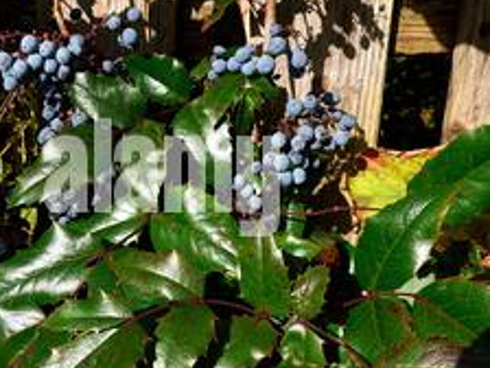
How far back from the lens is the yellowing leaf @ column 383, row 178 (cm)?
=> 86.6 cm
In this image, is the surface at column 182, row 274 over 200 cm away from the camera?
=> no
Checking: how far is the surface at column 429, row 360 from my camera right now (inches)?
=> 29.3 in
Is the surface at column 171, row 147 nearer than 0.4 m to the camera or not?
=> no
